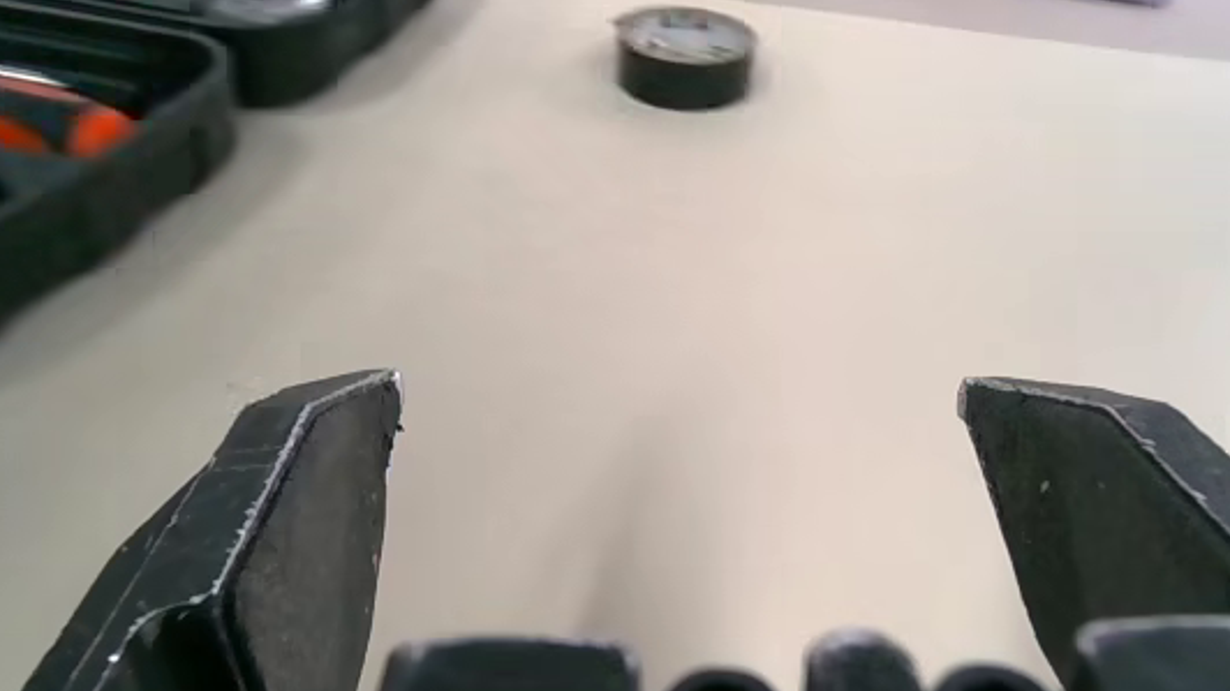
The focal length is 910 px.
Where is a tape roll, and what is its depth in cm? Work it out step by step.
Pixel: (685, 58)
Endpoints: (618, 58), (754, 58)
Size in pixels = 754 - 618 = 136 px
Physical size ≈ 4.7 cm
Depth = focal length * physical size / size in pixels = 910 * 4.7 / 136 = 31.4 cm
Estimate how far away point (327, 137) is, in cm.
27.7
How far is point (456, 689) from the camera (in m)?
0.051
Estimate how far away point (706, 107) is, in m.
0.306
